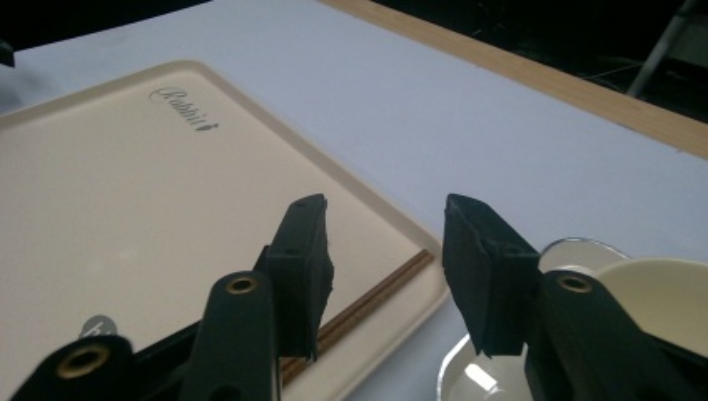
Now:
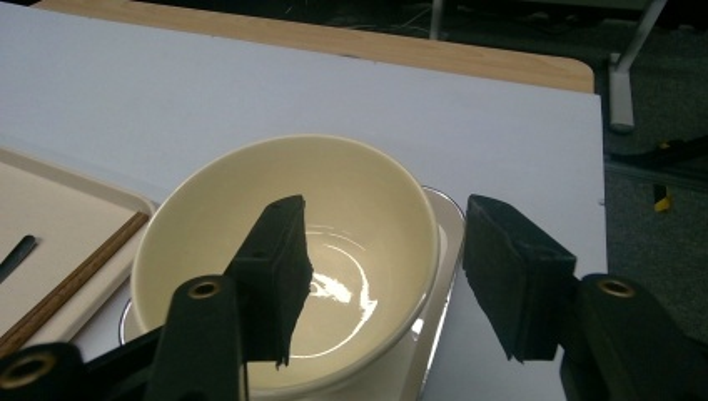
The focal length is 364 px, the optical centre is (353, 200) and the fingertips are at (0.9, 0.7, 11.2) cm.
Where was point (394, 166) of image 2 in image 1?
out of view
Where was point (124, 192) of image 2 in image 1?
[417, 225]
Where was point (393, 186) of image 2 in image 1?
out of view
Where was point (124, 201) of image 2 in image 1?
[412, 232]
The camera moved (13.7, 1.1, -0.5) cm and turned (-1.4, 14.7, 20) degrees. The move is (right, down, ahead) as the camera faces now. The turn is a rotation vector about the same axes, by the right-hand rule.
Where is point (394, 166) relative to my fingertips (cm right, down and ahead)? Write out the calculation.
In image 1: out of view, so can't triangulate
Estimated depth ≈ 16.6 cm
Right of the camera = (x - centre x) * depth / focal length = (394 - 353) * 16.6 / 364 = 1.9 cm
Down from the camera = (y - centre y) * depth / focal length = (166 - 200) * 16.6 / 364 = -1.6 cm
From the fingertips = (right, down, depth) - fingertips = (1.9, -1.6, 16.6) - (0.9, 0.7, 11.2) = (1.0, -2.3, 5.4) cm
Between the fingers? no
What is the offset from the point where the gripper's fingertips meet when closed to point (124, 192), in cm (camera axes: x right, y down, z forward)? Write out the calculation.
In image 1: (417, 225)
Lens distortion: small
Without the rotation = (417, 225) rotated by (1.4, -14.7, -20) degrees = (328, 209)
Disparity in x = 328 - 124 = 204 px
Pixels from centre = 328 - 353 = -25 px
Depth = (focal length * move right - pixels from centre * move ahead) / disparity = (364 * 13.7 - (-25) * (-0.5)) / 204 = (4986.8 - 12.5) / 204 = 4974.3 / 204 = 24.4 cm
Right of the camera ≈ -15.5 cm
Down from the camera ≈ -0.5 cm
From the fingertips = (right, down, depth) - fingertips = (-15.5, -0.5, 24.4) - (0.9, 0.7, 11.2) = (-16.4, -1.2, 13.2) cm
Between the fingers? no
